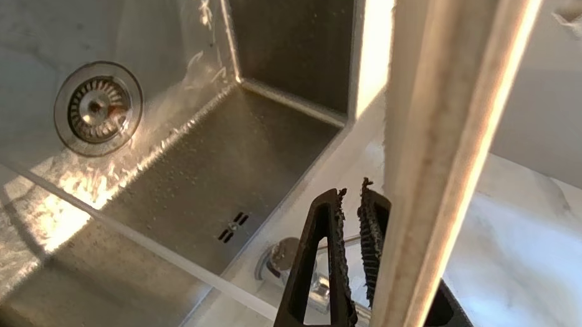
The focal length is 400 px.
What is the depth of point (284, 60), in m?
0.602
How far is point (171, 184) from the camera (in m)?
0.559
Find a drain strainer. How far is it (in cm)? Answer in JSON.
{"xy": [100, 101], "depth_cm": 47.4}
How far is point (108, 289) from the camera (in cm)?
47.6
